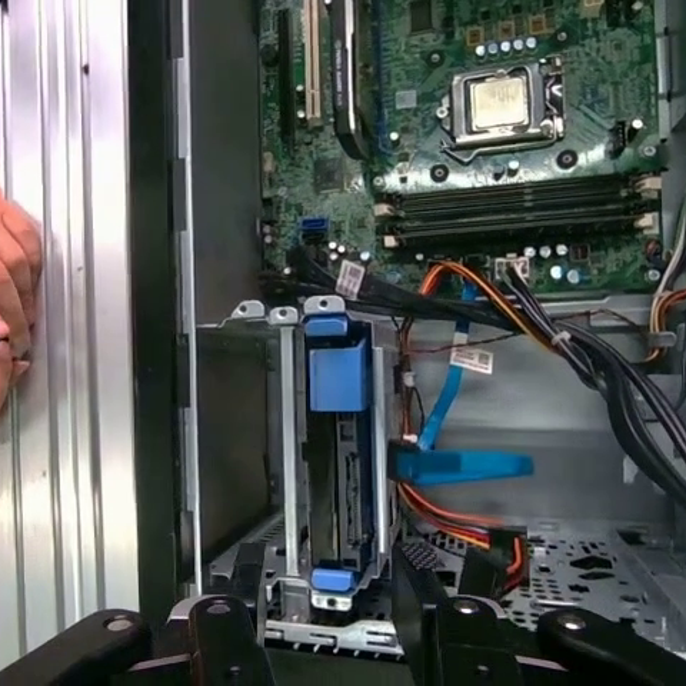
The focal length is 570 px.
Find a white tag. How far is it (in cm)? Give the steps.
Position in the image: (468, 358)
Edges: (452, 354), (492, 364)
Span in pixels = √((492 − 452)² + (364 − 354)²) = 41 px
True span ≈ 2.4 cm
Distance from the camera = focal length × true span ÷ span in pixels = 570 × 2.4 ÷ 41 = 33.4 cm
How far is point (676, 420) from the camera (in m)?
0.247
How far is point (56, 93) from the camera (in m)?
0.472
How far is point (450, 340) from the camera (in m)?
0.321
